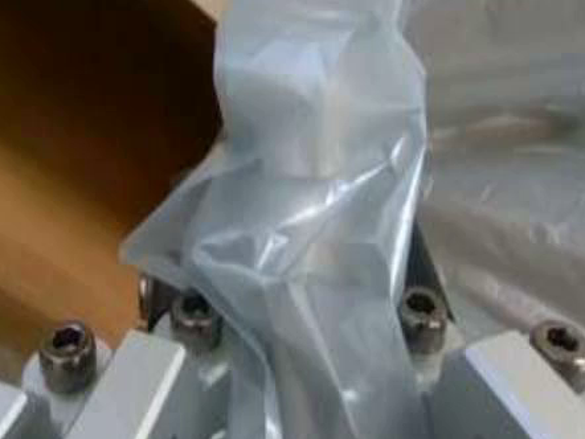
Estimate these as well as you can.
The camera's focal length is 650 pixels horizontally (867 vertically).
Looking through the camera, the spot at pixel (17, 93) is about 0.460 metres away.
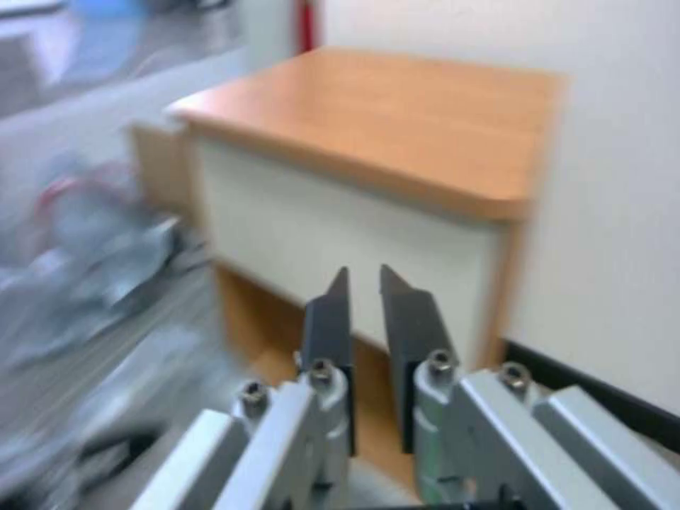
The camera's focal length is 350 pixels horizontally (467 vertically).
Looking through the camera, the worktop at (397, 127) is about 0.351 metres away.
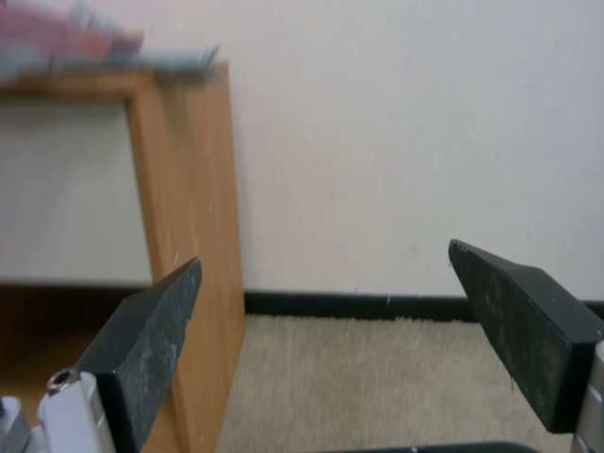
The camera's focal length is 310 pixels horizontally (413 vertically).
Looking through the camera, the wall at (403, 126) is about 0.650 metres away.
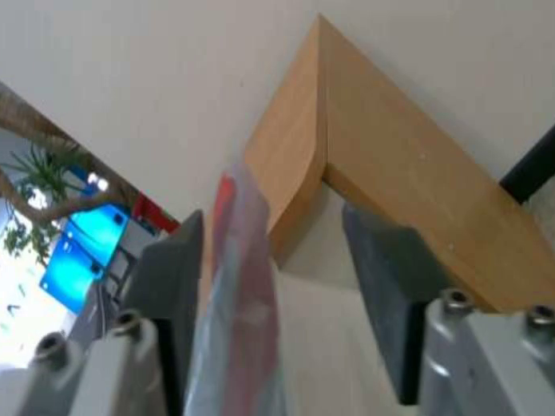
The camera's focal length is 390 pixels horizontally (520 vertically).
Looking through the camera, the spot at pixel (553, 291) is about 0.504 metres away.
